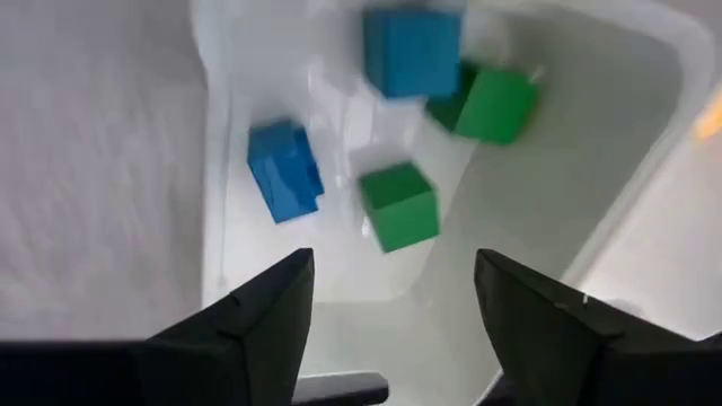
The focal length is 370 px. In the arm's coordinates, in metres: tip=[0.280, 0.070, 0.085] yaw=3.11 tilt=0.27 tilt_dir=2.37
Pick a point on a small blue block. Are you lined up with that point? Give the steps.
Small blue block: at (282, 162)
Going straight down, the gripper lands at: (347, 152)
Error right in the image ≈ -0.030 m
Error up in the image ≈ 0.013 m (as if seen from straight overhead; perspective puts the point's pixel below the landing spot)
Image right, in the arm's axes = (cos(yaw), sin(yaw)) = (cos(3.11), sin(3.11)) = (-1.000, 0.032)
Image up, in the arm's axes = (-sin(yaw), cos(yaw)) = (-0.032, -1.000)
Move = error right · image right + error up · image up = -0.030 · (-1.000, 0.032) + 0.013 · (-0.032, -1.000) = (0.030, -0.014) m
New position = tip + move = (0.280, 0.070) + (0.030, -0.014) = (0.310, 0.056) m
Distance to move = √(0.030² + (-0.014)²) = 0.033 m
Lined up (within 0.02 m)? 0.033 ≥ 0.02, so no
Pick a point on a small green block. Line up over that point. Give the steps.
Small green block: at (397, 191)
Going straight down, the gripper lands at: (347, 152)
Error right in the image ≈ 0.021 m
Error up in the image ≈ -0.014 m
Image right, in the arm's axes = (cos(yaw), sin(yaw)) = (cos(3.11), sin(3.11)) = (-1.000, 0.032)
Image up, in the arm's axes = (-sin(yaw), cos(yaw)) = (-0.032, -1.000)
Move = error right · image right + error up · image up = 0.021 · (-1.000, 0.032) + (-0.014) · (-0.032, -1.000) = (-0.021, 0.015) m
New position = tip + move = (0.280, 0.070) + (-0.021, 0.015) = (0.259, 0.085) m
Distance to move = √((-0.021)² + 0.015²) = 0.026 m
Lined up already (within 0.02 m)? 0.026 ≥ 0.02, so no
